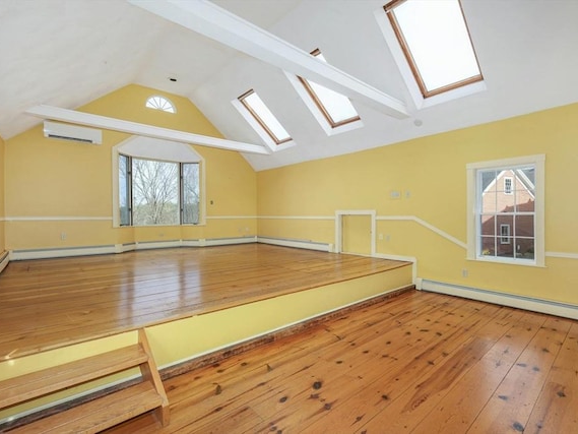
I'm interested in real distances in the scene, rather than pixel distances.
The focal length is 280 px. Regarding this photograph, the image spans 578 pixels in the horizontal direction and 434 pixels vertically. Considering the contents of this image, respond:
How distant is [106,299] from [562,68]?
5423mm

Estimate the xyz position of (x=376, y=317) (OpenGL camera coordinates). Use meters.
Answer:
(1.03, -1.18, -3.23)

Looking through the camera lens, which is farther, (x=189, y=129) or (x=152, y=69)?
(x=189, y=129)

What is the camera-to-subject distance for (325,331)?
2866 mm

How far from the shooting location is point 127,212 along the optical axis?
6850 mm

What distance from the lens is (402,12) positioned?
133 inches

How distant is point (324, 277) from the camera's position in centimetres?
360

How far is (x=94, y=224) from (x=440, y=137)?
6882 mm

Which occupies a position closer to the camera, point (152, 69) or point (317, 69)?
point (317, 69)

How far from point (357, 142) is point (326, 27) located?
2.15 meters

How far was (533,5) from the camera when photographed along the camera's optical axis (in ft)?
8.58

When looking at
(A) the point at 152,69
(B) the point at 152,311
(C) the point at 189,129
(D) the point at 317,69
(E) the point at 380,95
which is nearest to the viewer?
(B) the point at 152,311

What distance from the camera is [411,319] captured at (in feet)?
10.3

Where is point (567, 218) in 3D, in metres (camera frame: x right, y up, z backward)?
(3.28, -0.01, -3.12)

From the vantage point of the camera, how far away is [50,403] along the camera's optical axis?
1705mm

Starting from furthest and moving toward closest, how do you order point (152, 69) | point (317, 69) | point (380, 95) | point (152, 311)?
point (152, 69), point (380, 95), point (317, 69), point (152, 311)

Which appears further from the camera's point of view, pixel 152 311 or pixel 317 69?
pixel 317 69

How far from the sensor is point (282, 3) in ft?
12.9

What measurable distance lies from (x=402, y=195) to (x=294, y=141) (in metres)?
2.95

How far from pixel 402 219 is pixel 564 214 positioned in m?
2.09

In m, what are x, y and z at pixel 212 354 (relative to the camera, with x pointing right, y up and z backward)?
(-0.62, -1.13, -2.33)

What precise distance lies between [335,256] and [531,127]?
143 inches

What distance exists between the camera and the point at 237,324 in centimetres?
254
